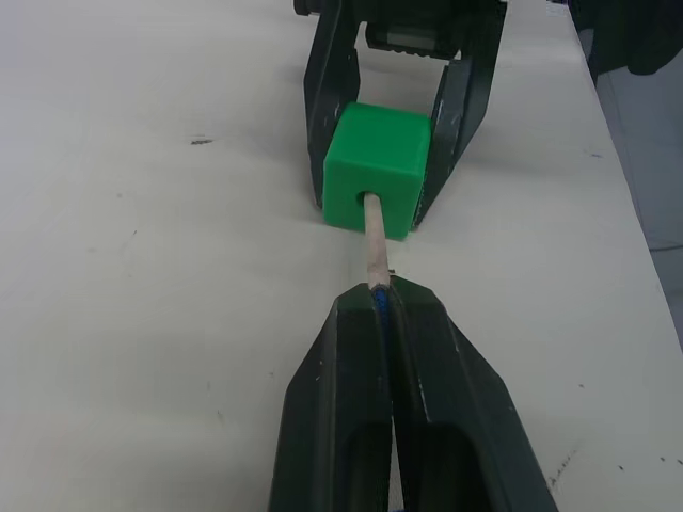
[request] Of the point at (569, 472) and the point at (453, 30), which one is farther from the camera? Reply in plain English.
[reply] the point at (453, 30)
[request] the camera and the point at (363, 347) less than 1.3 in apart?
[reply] No
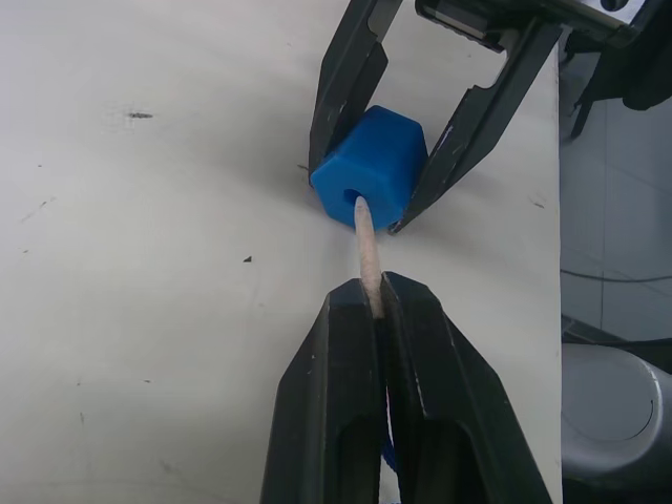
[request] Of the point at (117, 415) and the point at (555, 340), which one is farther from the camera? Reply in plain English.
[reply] the point at (555, 340)
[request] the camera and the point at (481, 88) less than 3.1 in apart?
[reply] No
